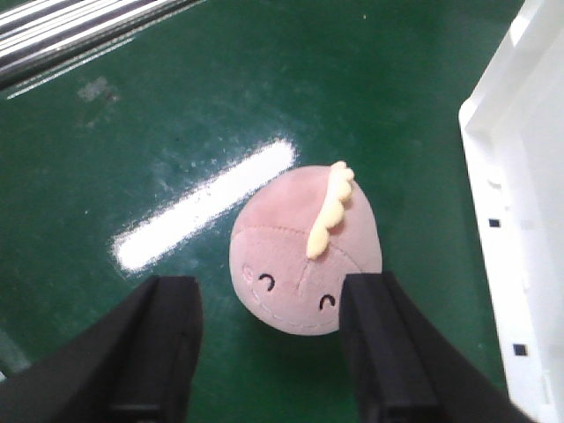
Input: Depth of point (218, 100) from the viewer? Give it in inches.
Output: Somewhere near 13.5 in.
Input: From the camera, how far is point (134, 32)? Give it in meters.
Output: Close to 0.380 m.
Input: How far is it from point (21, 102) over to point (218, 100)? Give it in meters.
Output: Looks like 0.153 m.
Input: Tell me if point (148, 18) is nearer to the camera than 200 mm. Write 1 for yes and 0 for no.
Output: 0
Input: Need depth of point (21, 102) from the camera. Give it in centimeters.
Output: Approximately 34.2 cm.
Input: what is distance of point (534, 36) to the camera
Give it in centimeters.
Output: Approximately 24.0 cm.
